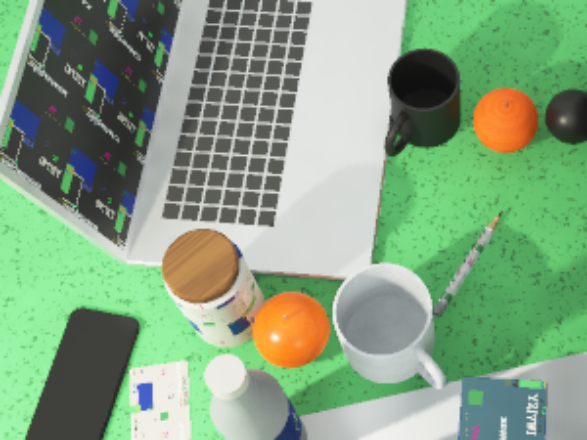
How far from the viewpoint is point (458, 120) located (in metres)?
1.183

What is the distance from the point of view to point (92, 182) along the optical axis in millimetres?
1129

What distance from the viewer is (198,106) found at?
4.055 feet

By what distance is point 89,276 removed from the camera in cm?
119.3

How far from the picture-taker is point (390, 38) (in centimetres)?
123.8

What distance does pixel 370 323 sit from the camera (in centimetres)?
112.6

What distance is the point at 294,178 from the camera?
46.82 inches

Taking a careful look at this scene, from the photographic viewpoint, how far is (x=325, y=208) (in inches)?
46.13

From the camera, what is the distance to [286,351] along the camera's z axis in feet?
3.531
